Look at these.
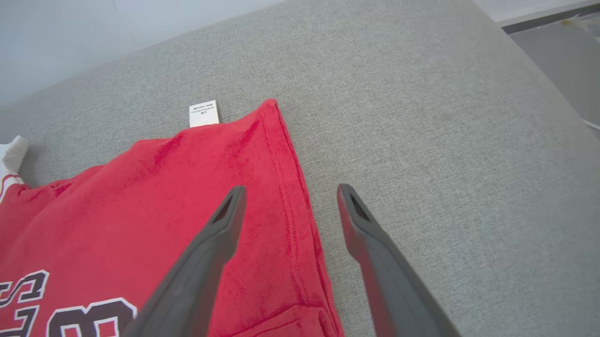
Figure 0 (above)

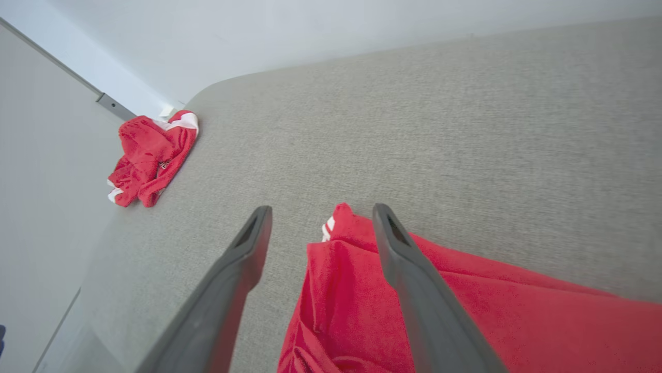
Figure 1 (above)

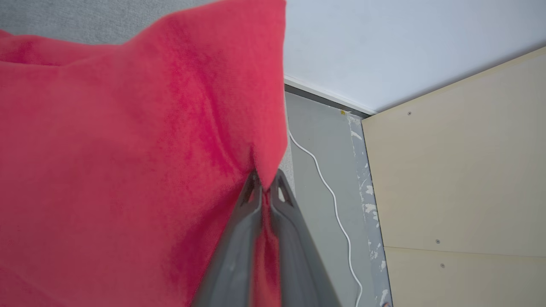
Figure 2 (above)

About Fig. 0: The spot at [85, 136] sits 9 inches from the camera.
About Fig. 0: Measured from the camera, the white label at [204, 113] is 8 inches away.
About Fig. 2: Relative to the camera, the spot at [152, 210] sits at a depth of 5 inches.
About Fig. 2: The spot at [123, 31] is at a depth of 7 inches.
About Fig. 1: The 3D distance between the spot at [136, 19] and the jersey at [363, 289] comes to 35 inches.
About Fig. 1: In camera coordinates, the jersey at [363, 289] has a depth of 6 inches.
